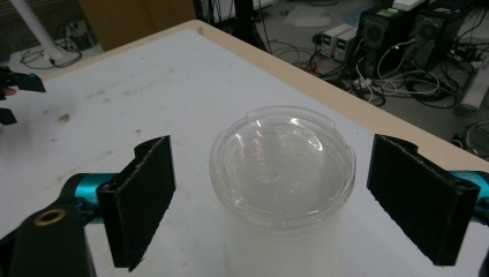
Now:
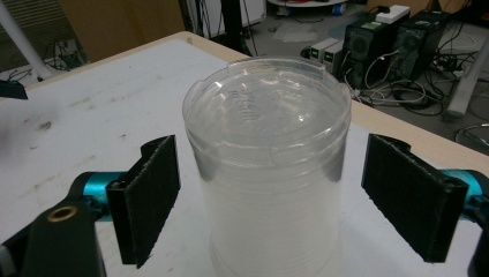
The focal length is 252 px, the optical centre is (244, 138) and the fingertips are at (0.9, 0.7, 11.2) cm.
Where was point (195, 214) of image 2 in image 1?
[207, 212]
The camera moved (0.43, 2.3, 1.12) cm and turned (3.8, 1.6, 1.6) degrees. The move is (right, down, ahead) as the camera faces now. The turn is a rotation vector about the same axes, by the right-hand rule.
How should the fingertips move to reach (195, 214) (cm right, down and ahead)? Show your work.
Same point in image 1: (207, 212)
Lens distortion: small
Without the rotation = (207, 212) rotated by (-3.8, -1.6, -1.6) degrees = (201, 232)
Disparity in y = 232 - 214 = 18 px
Pixels from centre = 232 - 138 = 94 px
Depth = (focal length * move down - pixels from centre * move ahead) / disparity = (252 * 2.3 - 94 * 1.12) / 18 = (579.6 - 105.28) / 18 = 474.32 / 18 = 26.4 cm
Right of the camera = (x - centre x) * depth / focal length = (195 - 244) * 26.4 / 252 = -5.1 cm
Down from the camera = (y - centre y) * depth / focal length = (214 - 138) * 26.4 / 252 = 8.0 cm
Offset = (right, down, depth) - fingertips = (-5.1, 8.0, 26.4) - (0.9, 0.7, 11.2) = (-6.0, 7.3, 15.2) cm
Between the fingers? no
